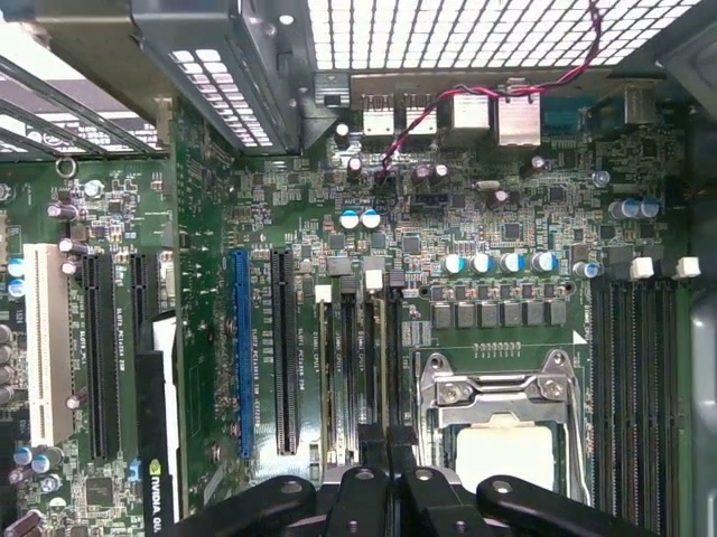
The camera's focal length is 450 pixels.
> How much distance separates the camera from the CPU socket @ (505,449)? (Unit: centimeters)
19 centimeters
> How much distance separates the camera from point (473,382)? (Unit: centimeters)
20 centimeters
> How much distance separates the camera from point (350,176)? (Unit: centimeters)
20 centimeters
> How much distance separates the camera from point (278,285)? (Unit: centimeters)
19 centimeters
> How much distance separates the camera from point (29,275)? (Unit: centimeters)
18 centimeters
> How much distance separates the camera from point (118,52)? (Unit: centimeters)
10 centimeters
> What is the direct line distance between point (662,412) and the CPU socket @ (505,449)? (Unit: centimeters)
8 centimeters
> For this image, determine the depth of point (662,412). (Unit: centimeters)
20 centimeters
